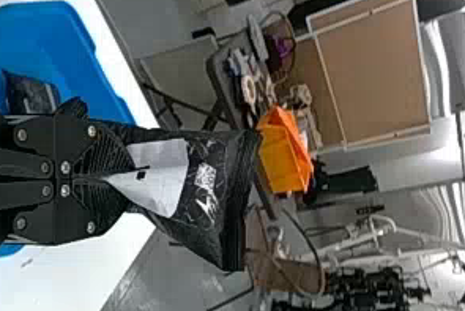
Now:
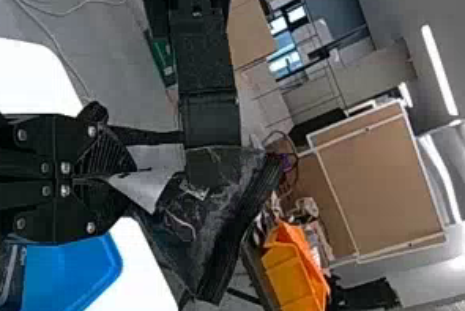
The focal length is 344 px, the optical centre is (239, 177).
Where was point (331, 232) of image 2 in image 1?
[322, 121]
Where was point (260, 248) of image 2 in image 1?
[253, 130]
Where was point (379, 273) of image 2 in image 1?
[363, 162]
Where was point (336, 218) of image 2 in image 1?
[328, 106]
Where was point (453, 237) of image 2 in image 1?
[437, 130]
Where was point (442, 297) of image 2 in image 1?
[416, 184]
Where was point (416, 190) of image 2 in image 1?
[411, 81]
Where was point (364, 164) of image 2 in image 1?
[363, 52]
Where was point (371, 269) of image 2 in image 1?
[356, 158]
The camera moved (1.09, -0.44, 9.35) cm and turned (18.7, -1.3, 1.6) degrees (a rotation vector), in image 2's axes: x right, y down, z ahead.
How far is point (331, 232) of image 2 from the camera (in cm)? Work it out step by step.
Same point in image 1: (322, 121)
Lens distortion: small
Corrected for the turn = (322, 121) rotated by (-18.7, 1.3, -1.6) degrees = (330, 232)
Disparity in x = 330 − 331 = -1 px, too small to triangulate
Depth by eye ≈ 358.3 cm
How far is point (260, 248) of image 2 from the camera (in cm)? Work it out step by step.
Same point in image 1: (253, 130)
Lens distortion: small
Corrected for the turn = (253, 130) rotated by (-18.7, 1.3, -1.6) degrees = (261, 243)
Disparity in y = 243 − 248 = -5 px, too small to triangulate
Depth by eye ≈ 135.3 cm
